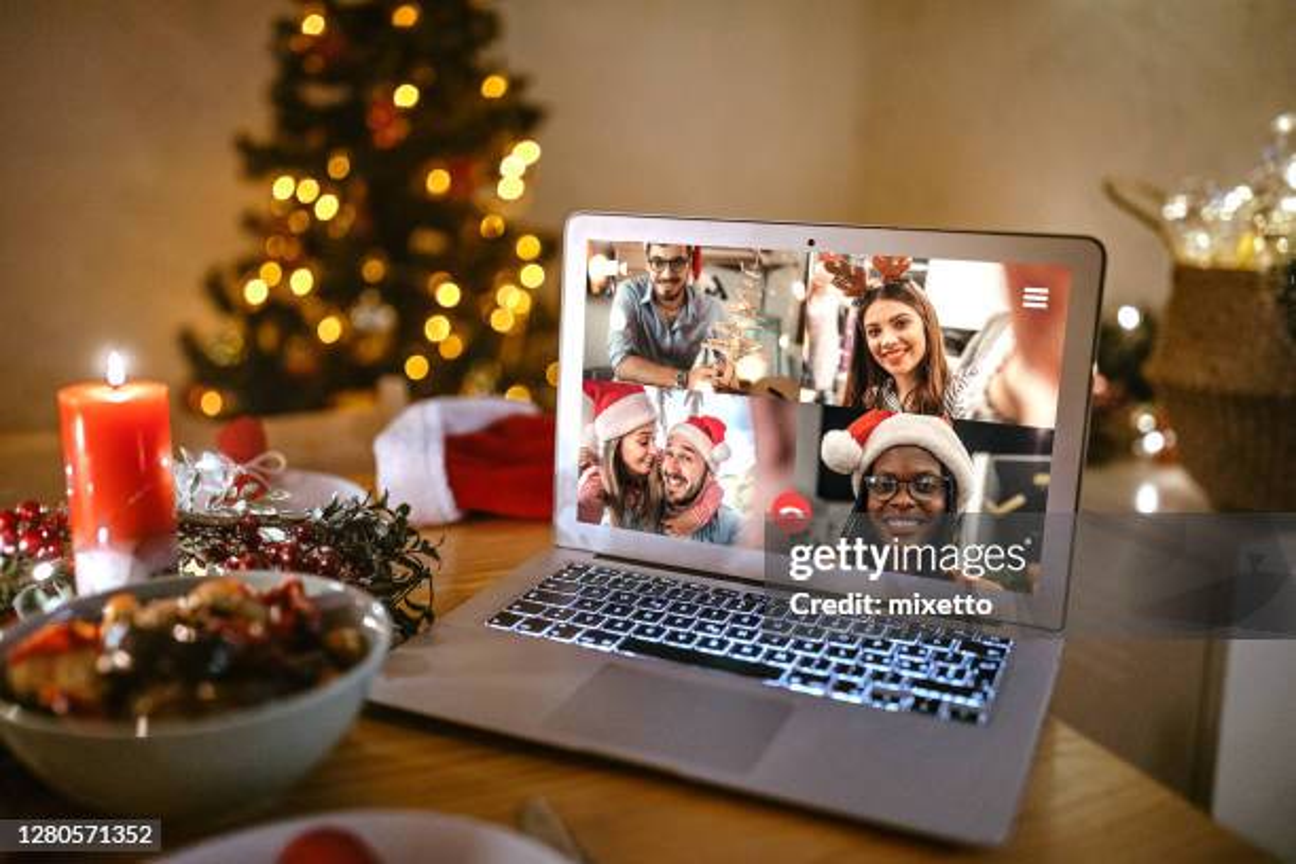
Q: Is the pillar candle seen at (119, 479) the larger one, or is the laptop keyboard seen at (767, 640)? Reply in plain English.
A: Measured along its longest side, the larger of the pillar candle seen at (119, 479) and the laptop keyboard seen at (767, 640) is the laptop keyboard.
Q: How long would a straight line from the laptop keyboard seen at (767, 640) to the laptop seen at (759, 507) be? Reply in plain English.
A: A string stretched from the laptop keyboard seen at (767, 640) to the laptop seen at (759, 507) would measure 112 mm.
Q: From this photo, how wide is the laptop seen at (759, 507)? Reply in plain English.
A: The estimated width of the laptop seen at (759, 507) is 382 mm.
